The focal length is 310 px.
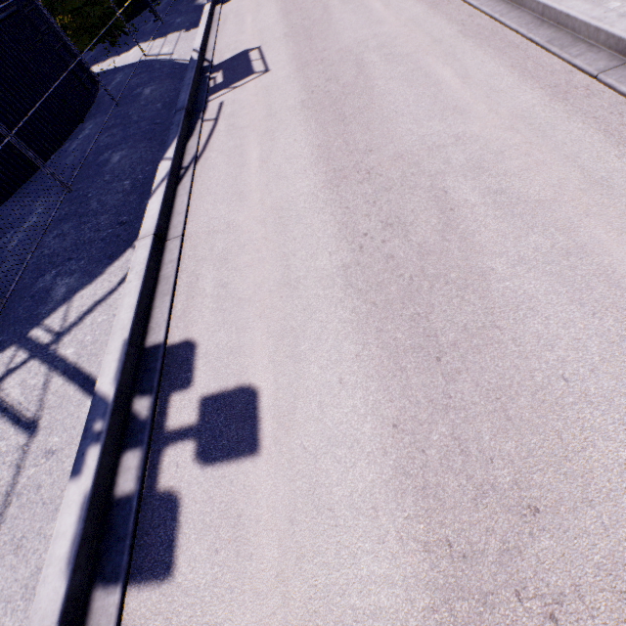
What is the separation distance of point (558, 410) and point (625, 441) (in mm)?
409

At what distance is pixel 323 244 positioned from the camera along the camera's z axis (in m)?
4.32

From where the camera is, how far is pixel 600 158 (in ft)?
11.8

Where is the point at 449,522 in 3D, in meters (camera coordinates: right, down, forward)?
(1.02, 1.57, 2.34)

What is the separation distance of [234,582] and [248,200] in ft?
16.9

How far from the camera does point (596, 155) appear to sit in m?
3.63

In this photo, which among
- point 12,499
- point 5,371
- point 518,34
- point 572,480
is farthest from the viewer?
point 518,34

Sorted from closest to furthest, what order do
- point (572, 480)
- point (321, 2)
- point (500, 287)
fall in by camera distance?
point (572, 480) < point (500, 287) < point (321, 2)

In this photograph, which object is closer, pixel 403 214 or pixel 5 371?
pixel 403 214

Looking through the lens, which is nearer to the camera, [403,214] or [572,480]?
[572,480]

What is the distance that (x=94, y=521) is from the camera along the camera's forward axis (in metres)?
3.11

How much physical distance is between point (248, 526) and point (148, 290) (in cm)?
364

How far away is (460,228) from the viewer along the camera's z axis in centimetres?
372

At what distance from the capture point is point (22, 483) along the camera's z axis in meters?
4.10

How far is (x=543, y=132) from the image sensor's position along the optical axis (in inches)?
161

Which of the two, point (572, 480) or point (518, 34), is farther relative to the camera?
point (518, 34)

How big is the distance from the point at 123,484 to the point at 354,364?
275cm

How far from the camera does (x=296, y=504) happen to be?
2.74m

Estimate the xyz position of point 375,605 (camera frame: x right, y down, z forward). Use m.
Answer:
(0.44, 2.09, 2.24)

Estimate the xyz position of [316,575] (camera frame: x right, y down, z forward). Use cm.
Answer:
(3, 204, 244)

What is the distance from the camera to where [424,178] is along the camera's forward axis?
436cm

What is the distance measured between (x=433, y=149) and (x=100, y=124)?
1159 cm

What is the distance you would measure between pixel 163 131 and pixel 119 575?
10.1 meters
